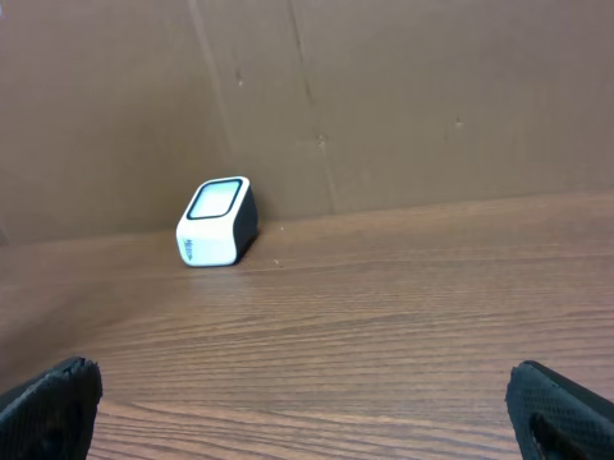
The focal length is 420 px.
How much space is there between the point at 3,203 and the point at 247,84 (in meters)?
0.654

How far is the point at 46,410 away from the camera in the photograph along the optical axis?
7.4cm

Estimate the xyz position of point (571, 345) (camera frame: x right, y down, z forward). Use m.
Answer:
(0.208, 0.091, 0.321)

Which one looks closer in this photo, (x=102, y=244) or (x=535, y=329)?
(x=535, y=329)

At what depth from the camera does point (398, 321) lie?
0.393 metres

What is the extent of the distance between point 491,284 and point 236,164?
429 millimetres

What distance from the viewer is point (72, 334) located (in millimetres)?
503

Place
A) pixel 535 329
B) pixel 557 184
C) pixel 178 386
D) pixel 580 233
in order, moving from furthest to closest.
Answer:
pixel 557 184 → pixel 580 233 → pixel 178 386 → pixel 535 329

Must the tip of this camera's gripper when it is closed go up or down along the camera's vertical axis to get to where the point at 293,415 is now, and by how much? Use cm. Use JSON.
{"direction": "down", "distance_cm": 10.9}

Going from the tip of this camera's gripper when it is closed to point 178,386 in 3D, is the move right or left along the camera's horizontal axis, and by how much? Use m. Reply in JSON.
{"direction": "left", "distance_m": 0.118}

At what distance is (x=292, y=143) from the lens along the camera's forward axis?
630 millimetres

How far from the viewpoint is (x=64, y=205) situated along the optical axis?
2.740 feet

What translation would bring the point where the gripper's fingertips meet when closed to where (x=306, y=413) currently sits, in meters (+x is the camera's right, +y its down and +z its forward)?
(-0.001, 0.107, 0.224)

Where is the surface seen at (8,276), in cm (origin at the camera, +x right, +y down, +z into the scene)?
(-52.1, 8.1, 72.6)

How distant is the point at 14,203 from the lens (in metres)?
0.881

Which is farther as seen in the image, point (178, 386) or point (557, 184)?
point (557, 184)

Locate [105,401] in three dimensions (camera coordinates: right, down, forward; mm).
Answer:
(-185, 158, 382)

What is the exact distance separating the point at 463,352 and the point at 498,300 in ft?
0.250

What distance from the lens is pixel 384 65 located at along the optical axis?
0.543m

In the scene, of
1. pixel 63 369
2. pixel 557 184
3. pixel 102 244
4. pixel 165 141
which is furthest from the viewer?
pixel 102 244

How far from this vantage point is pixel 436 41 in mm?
512

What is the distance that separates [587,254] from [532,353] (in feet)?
0.530

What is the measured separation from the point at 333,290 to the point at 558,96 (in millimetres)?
367

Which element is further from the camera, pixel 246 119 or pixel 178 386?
pixel 246 119

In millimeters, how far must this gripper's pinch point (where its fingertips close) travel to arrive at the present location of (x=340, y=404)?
247

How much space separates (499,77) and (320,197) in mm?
298

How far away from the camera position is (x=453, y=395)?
304mm
